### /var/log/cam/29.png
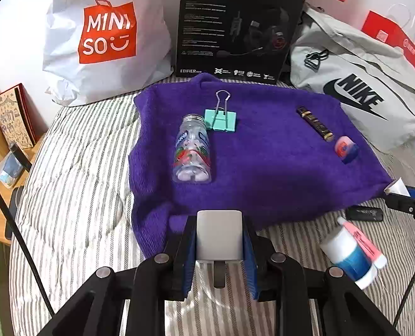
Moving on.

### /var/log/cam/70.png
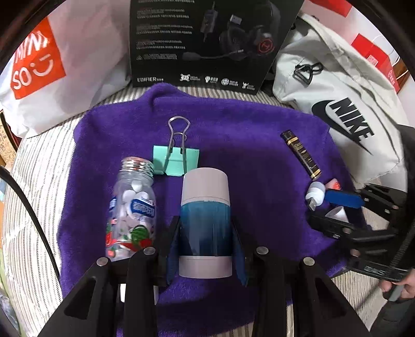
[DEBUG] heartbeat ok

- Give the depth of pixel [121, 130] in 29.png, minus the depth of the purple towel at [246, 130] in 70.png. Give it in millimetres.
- 65 millimeters
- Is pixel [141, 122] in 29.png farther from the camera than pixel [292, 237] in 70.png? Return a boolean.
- True
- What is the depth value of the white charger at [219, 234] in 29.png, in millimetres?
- 100 millimeters
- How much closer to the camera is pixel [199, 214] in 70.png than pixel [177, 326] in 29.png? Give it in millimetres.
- 32 millimeters
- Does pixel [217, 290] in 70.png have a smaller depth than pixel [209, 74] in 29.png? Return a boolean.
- True
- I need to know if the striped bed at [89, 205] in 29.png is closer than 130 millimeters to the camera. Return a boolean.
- False
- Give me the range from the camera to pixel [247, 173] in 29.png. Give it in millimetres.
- 220 millimeters
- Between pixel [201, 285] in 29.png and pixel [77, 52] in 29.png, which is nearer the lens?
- Pixel [201, 285] in 29.png
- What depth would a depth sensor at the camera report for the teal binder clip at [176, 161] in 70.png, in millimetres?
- 140 millimeters
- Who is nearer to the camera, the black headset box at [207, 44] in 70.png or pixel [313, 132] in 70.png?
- The black headset box at [207, 44] in 70.png
